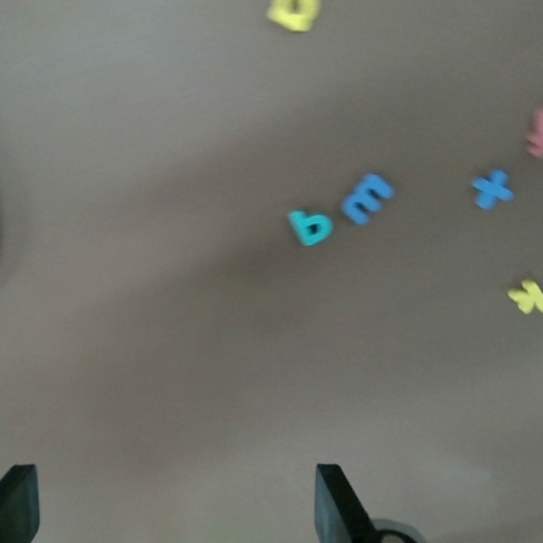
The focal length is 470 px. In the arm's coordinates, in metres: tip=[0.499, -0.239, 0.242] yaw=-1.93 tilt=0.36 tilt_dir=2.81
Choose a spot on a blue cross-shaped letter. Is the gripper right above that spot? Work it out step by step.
Blue cross-shaped letter: pixel (493, 191)
Going straight down, the gripper lands at: (189, 241)
Offset right in the picture ~ 0.244 m
Offset up in the picture ~ 0.036 m
Picture right, in the arm's axes = (cos(yaw), sin(yaw)) = (cos(-1.93), sin(-1.93)) = (-0.352, -0.936)
Picture up, in the arm's axes = (-sin(yaw), cos(yaw)) = (0.936, -0.352)
Move = offset right * picture right + offset up * picture up = 0.244 * (-0.352, -0.936) + 0.036 * (0.936, -0.352) = (-0.052, -0.241) m
Goal = tip + move = (0.499, -0.239) + (-0.052, -0.241) = (0.447, -0.480) m
Distance to move = sqrt((-0.052)**2 + (-0.241)**2) = 0.247 m
Lined up (within 0.02 m)? 0.247 >= 0.02, so no
